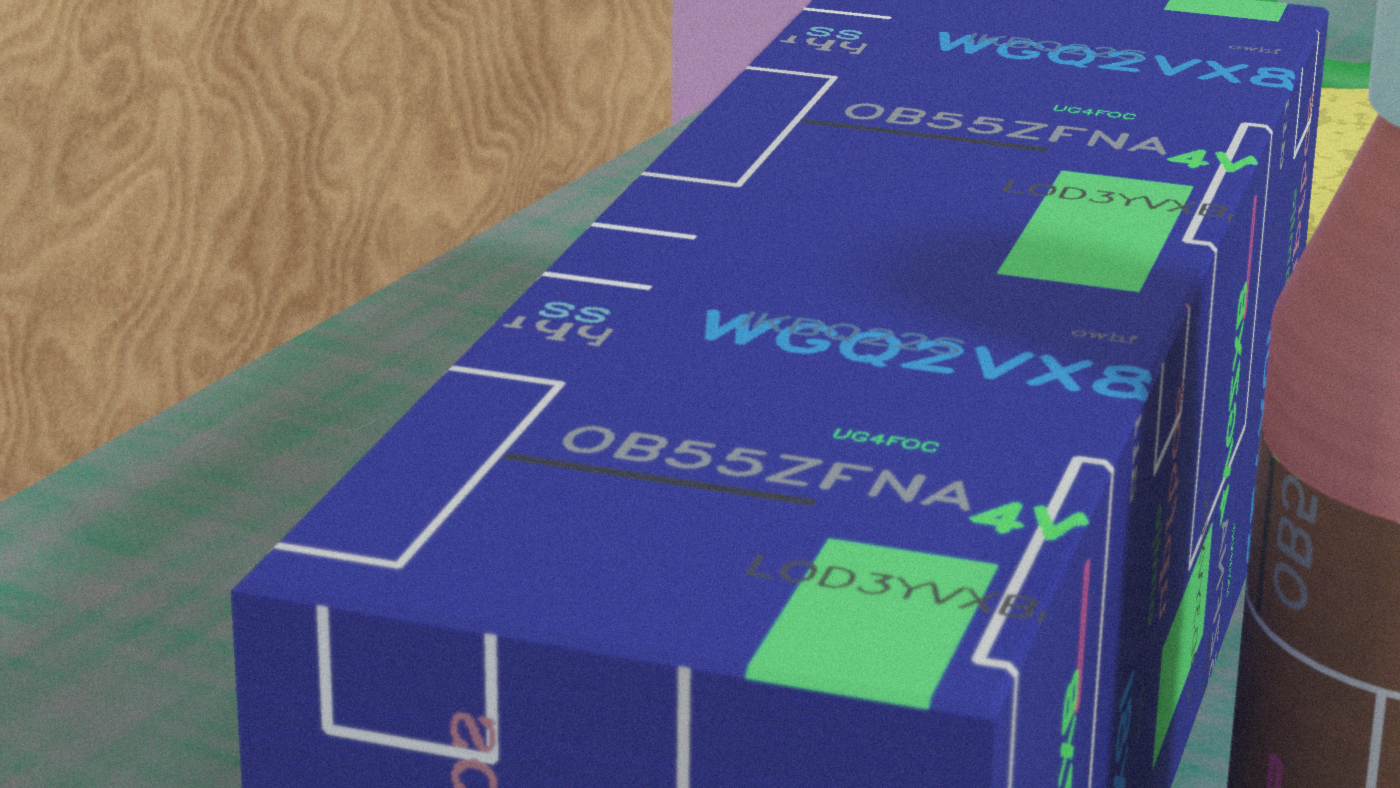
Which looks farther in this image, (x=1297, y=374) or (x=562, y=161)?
(x=562, y=161)

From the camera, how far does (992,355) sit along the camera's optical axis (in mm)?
338

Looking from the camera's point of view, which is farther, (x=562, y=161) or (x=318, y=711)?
(x=562, y=161)

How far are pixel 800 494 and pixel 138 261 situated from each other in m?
0.424

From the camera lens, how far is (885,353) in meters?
0.339

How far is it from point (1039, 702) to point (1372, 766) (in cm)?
4.7

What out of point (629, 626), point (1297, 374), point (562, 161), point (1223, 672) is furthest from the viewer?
point (562, 161)

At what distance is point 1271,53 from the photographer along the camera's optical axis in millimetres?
434

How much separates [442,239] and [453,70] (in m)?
0.045

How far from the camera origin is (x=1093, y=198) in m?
0.382

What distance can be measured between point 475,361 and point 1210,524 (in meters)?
0.113

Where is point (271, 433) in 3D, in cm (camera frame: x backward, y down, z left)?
(-49.5, 0.6, 6.7)

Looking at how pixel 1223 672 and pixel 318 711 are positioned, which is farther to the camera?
pixel 1223 672

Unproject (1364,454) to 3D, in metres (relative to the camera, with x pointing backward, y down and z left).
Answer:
(-0.308, 0.006, -0.065)

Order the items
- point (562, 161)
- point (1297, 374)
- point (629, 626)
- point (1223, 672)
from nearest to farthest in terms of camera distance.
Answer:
1. point (629, 626)
2. point (1297, 374)
3. point (1223, 672)
4. point (562, 161)

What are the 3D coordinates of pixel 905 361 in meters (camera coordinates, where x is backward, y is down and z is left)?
(-0.337, -0.003, -0.022)

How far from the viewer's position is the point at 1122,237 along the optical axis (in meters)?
0.370

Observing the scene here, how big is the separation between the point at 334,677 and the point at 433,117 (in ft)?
1.707

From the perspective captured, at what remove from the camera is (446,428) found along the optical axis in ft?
1.050

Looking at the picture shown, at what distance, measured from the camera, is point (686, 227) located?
0.372m

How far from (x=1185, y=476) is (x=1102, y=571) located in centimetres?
5.6

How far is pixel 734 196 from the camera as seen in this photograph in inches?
15.01

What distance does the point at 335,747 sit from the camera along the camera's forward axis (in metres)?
0.293
